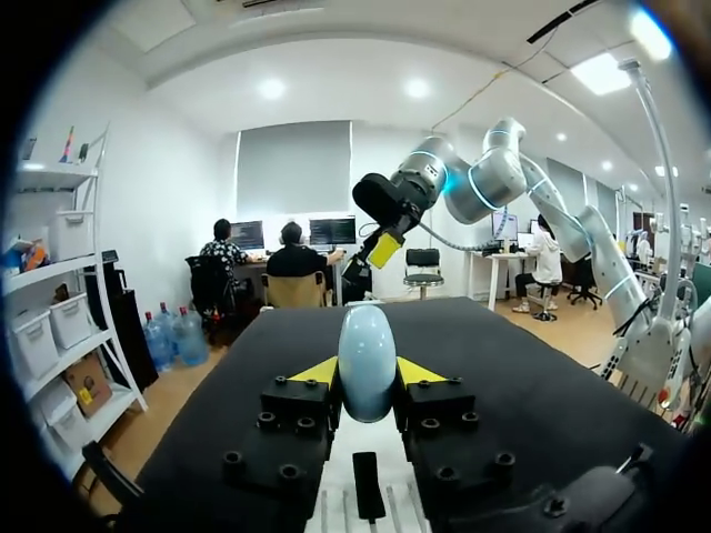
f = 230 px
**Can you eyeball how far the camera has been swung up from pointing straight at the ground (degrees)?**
Around 80°.

